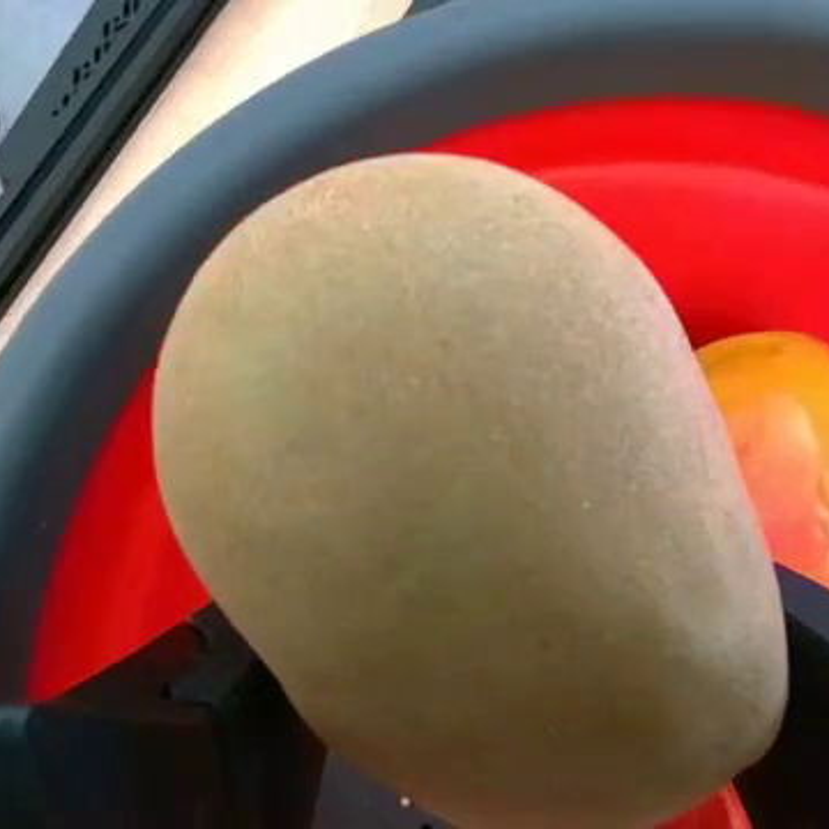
Which direction of camera yaw, left or right, would take the red-orange oval fruit at [827, 498] farther from the middle of the image?
left
Suppose you list the objects from nearest to farthest relative to the camera. Is the brown-green kiwi at [468, 482] listed earlier than the red-orange oval fruit at [827, 498]?
yes
Between saying the red-orange oval fruit at [827, 498] is on the photo's right and saying it is on the photo's left, which is the mistake, the first or the second?
the second
